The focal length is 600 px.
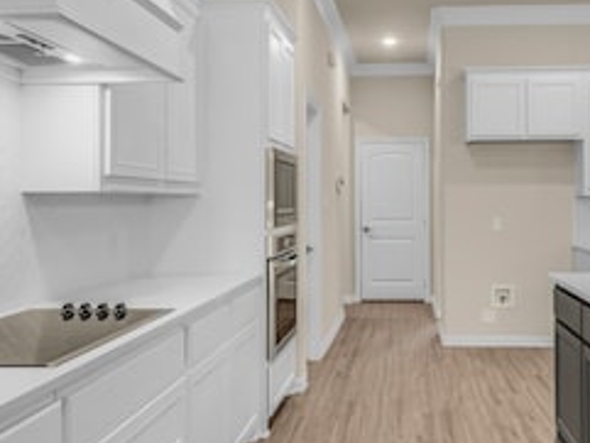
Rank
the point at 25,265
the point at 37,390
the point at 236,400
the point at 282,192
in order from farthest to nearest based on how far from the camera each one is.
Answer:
the point at 282,192, the point at 236,400, the point at 25,265, the point at 37,390

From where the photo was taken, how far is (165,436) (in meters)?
2.17

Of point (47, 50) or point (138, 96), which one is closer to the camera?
point (47, 50)

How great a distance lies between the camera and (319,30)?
4.95 metres

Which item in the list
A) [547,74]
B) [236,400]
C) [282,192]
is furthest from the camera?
[547,74]

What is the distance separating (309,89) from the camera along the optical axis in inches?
178

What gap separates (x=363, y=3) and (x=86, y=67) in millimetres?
3446

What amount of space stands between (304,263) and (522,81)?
238 centimetres

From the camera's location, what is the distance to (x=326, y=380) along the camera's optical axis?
14.6 feet

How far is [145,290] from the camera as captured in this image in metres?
2.96

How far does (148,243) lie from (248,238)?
55 cm

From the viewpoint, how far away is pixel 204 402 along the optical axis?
101 inches

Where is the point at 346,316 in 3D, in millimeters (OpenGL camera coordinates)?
(649, -1067, -6886)

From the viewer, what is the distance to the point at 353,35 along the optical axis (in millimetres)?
6217

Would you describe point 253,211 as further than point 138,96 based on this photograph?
Yes

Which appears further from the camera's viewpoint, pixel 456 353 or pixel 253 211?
pixel 456 353

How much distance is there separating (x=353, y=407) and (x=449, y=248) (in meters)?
1.95

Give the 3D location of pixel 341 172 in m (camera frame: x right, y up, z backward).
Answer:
(0.59, 0.57, -6.87)

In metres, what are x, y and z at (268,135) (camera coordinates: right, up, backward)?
(-0.12, 0.49, -3.47)

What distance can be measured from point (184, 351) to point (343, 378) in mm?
2361

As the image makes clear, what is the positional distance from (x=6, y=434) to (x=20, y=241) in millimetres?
1279

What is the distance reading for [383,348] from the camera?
5.33 meters

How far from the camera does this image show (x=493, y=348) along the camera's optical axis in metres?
5.16
